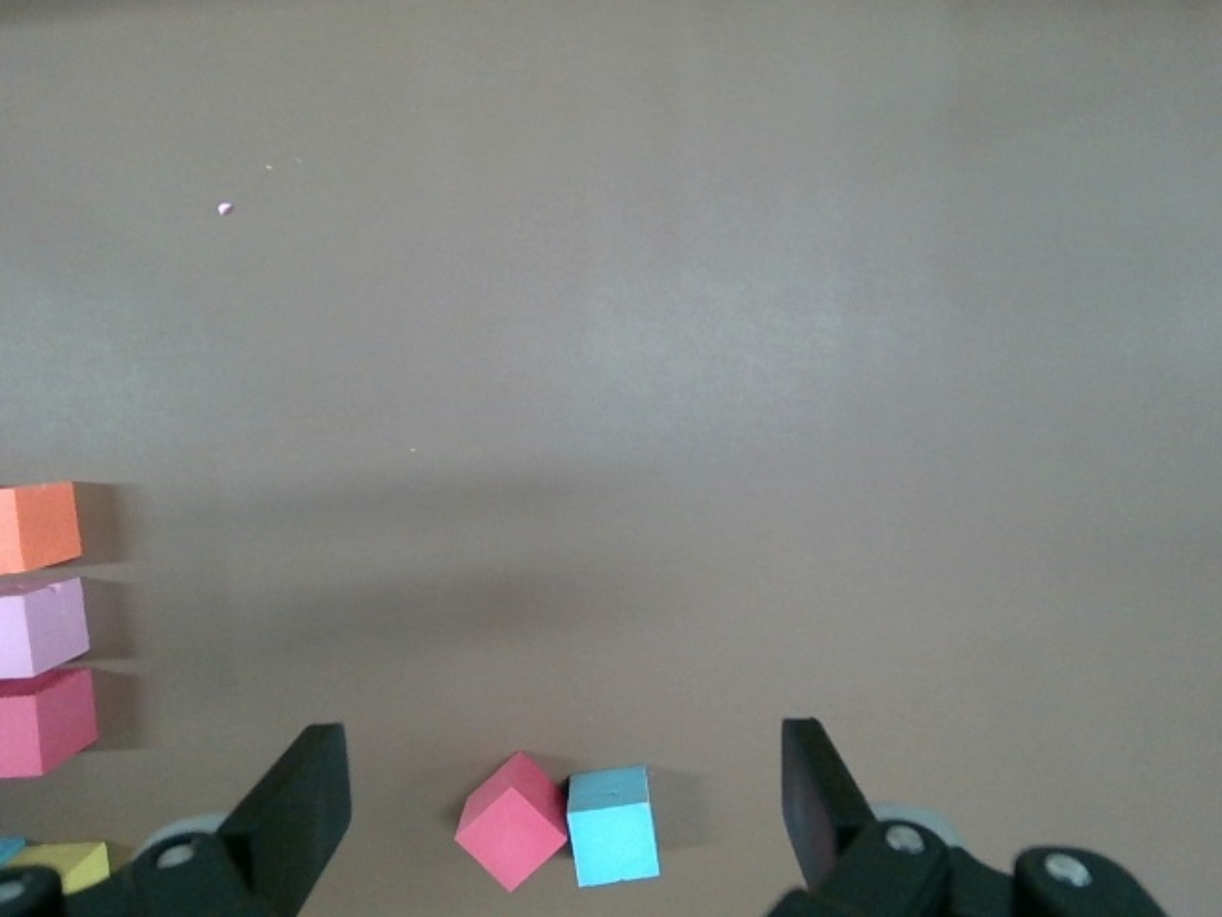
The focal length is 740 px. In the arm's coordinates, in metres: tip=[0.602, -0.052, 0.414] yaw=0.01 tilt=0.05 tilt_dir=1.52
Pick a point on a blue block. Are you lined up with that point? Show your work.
Blue block: at (613, 835)
Spot straight below the gripper: (595, 503)
Gap right in the image ≈ 0.011 m
Gap up in the image ≈ -0.242 m
Image right, in the arm's axes = (cos(yaw), sin(yaw)) = (cos(0.01), sin(0.01)) = (1.000, 0.010)
Image up, in the arm's axes = (-sin(yaw), cos(yaw)) = (-0.010, 1.000)
Move = gap right × image right + gap up × image up = 0.011 × (1.000, 0.010) + (-0.242) × (-0.010, 1.000) = (0.013, -0.242) m
Target = tip + move = (0.602, -0.052) + (0.013, -0.242) = (0.615, -0.294) m
Distance to move = √(0.013² + (-0.242)²) = 0.242 m
Lined up (within 0.02 m)? 0.242 ≥ 0.02, so no
